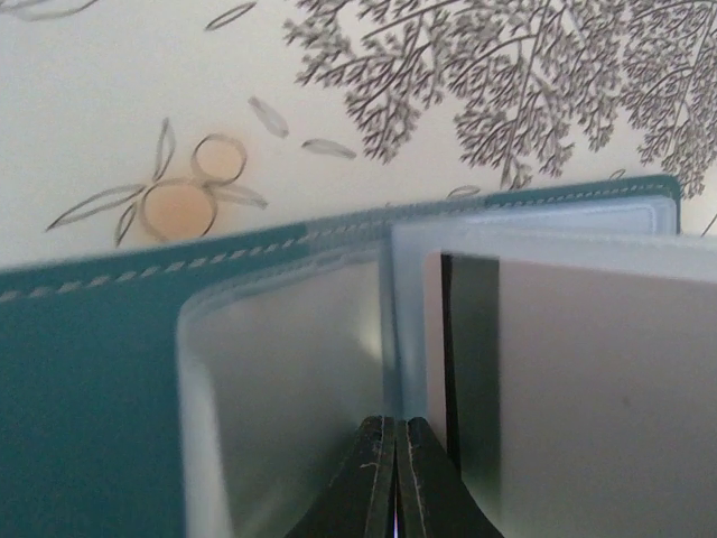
Q: How far from the spot at pixel x=214, y=409 is the spot at pixel x=75, y=81? Answer in centimetres. Roughly is fine.
A: 6 cm.
Q: How far from the spot at pixel x=210, y=473 is the spot at pixel x=93, y=196? Answer in centimetres. Roughly is fine.
A: 5 cm.
Q: How far from the spot at pixel x=15, y=448 is the spot at pixel x=10, y=75? Answer in centimetres. Roughly is fine.
A: 5 cm.
Q: distance from camera to the spot at pixel x=75, y=81? Answer in centimetres. Roughly is fine.
A: 7 cm.
Q: What is the depth value of the spot at pixel x=210, y=473? Answer in centimetres. Roughly is fine.
A: 8 cm.
